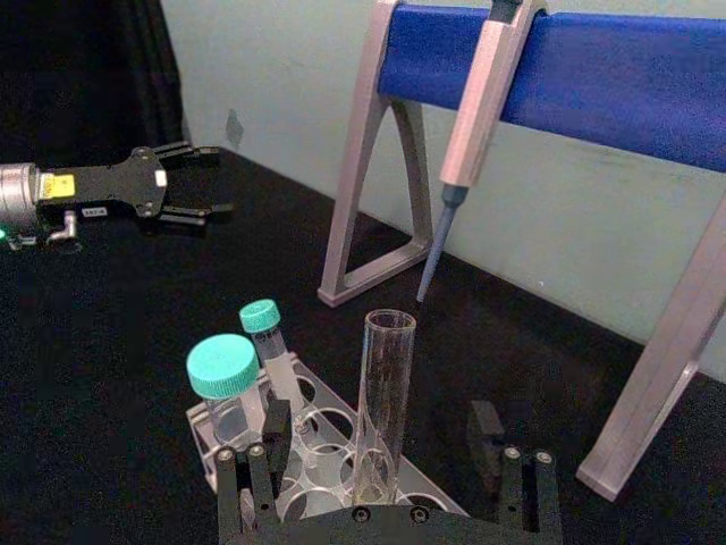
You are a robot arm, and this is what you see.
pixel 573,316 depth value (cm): 44.7
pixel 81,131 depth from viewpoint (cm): 87.3
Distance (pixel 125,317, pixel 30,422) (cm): 12.9
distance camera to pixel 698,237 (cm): 35.7
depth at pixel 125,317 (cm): 45.1
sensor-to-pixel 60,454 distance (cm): 32.2
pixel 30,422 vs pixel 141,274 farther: pixel 141,274
